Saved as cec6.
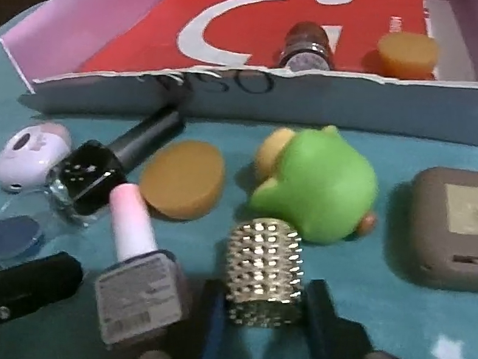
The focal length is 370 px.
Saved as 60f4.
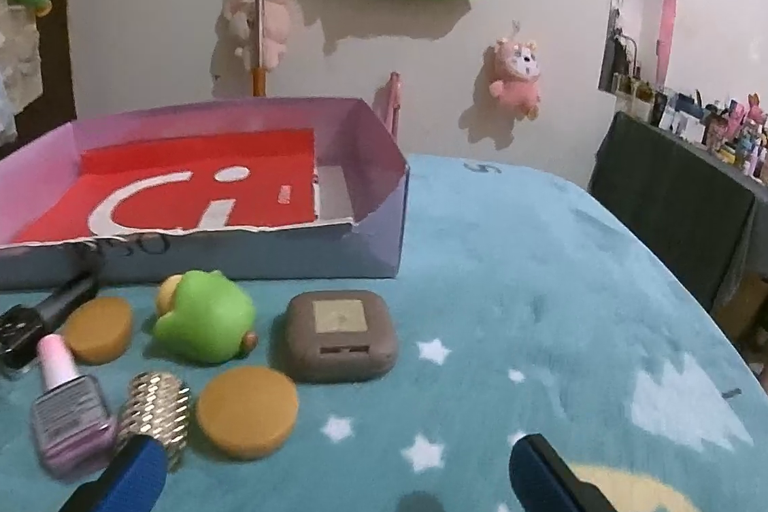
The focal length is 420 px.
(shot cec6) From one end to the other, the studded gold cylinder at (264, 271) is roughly 3.7 centimeters.
